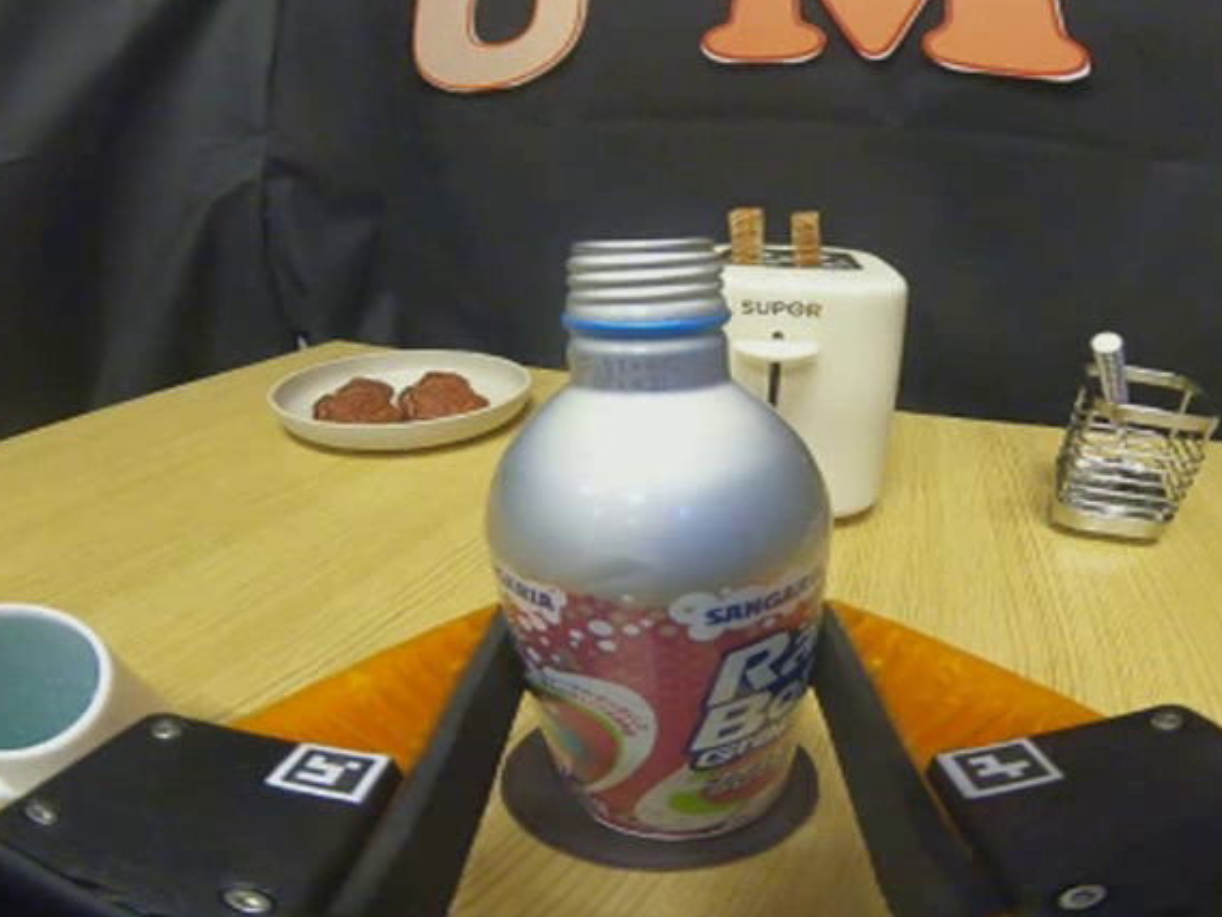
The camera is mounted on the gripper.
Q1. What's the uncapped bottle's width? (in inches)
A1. 2.3 inches.

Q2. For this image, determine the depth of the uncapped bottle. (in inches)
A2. 4.0 inches.

